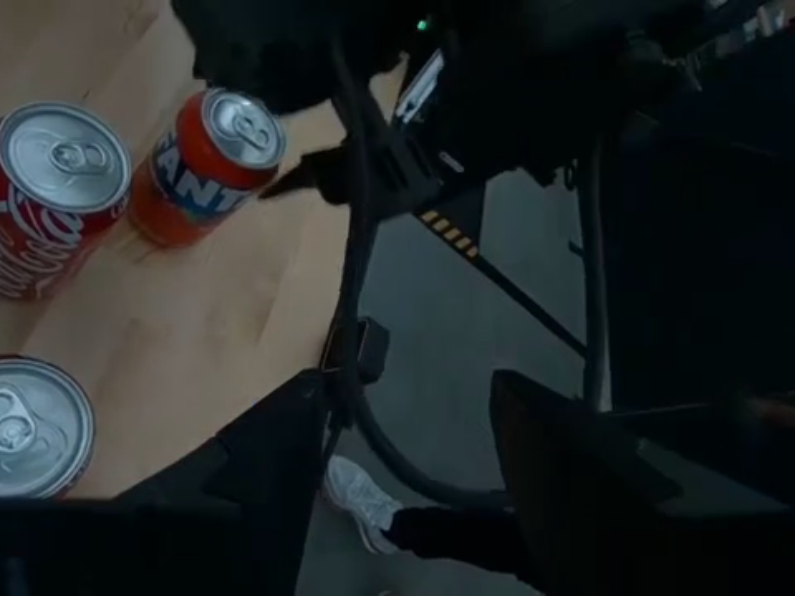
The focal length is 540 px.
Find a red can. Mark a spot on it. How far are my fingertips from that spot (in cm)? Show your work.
Where the fingertips would meet: pixel (410, 396), depth ≈ 11.0 cm
Red can: pixel (212, 163), depth ≈ 29.9 cm
Forward = object depth - fingertip depth = 29.9 - 11.0 = 18.9 cm
Right of the fingertips ≈ -9.3 cm
Down from the fingertips ≈ -9.7 cm
Distance = √(forward² + right² + down²) = √(18.9² + (-9.3)² + (-9.7)²) = 23.2 cm
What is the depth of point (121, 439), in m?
0.332
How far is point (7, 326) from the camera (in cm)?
30.9
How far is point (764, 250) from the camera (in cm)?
195.9
